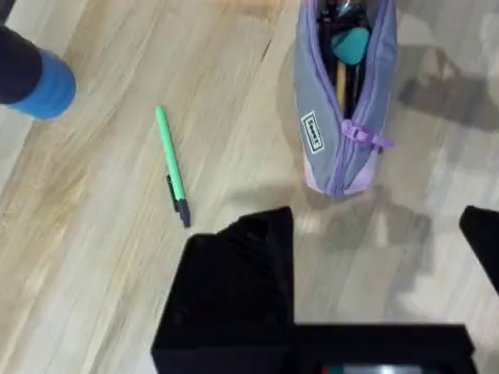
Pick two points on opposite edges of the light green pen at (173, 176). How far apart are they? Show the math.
True size ≈ 14.4 cm
Edge pixels: (157, 106), (185, 226)
Apparent size = √((185 − 157)² + (226 − 106)²) = 123 px
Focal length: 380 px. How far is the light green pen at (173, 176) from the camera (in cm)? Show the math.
Distance = focal length × true size ÷ apparent size = 380 × 14.4 ÷ 123 = 44.5 cm
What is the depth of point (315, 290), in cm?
41.7
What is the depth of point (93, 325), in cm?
42.6
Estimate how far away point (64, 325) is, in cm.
42.8
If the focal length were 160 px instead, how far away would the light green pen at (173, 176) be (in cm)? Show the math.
Distance = focal length × true size ÷ apparent size = 160 × 14.4 ÷ 123 = 18.7 cm
